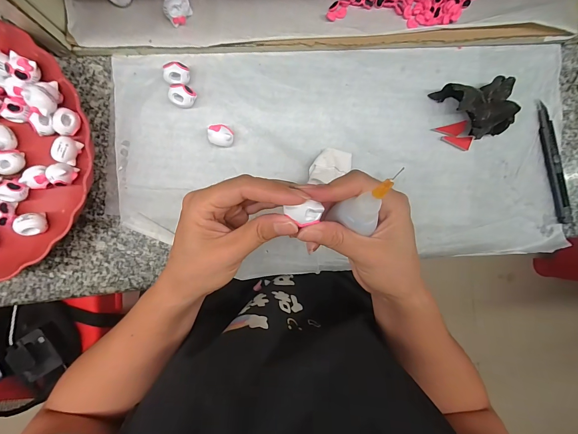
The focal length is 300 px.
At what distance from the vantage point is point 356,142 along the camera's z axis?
0.330 metres

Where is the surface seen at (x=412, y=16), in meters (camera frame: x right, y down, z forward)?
(0.131, -0.214, 0.315)

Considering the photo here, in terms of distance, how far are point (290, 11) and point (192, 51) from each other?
4.33 inches

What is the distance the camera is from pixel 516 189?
0.355 m

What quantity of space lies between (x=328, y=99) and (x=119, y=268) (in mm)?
293

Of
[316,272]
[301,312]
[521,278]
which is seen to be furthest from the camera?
[521,278]

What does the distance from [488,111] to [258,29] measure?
25.7 centimetres

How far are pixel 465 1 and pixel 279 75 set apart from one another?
0.215 m

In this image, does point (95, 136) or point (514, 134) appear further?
point (514, 134)

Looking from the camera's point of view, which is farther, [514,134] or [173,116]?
[514,134]

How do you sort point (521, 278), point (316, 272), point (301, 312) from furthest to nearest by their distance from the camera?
point (521, 278) > point (316, 272) > point (301, 312)

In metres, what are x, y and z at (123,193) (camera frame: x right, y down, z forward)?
(-0.173, -0.025, 0.310)

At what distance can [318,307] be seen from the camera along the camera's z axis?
0.325m

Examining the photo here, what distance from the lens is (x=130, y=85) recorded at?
0.307 m

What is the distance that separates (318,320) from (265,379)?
115mm

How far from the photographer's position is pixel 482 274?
1.226 meters

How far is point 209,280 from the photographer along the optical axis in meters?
0.200

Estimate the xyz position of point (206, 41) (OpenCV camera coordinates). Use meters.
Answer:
(-0.083, -0.176, 0.297)

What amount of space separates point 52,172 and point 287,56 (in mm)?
262

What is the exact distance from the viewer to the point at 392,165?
33.5 centimetres

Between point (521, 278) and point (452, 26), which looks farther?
point (521, 278)

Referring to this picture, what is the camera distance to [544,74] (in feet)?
1.152

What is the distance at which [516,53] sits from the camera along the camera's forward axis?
1.140 feet
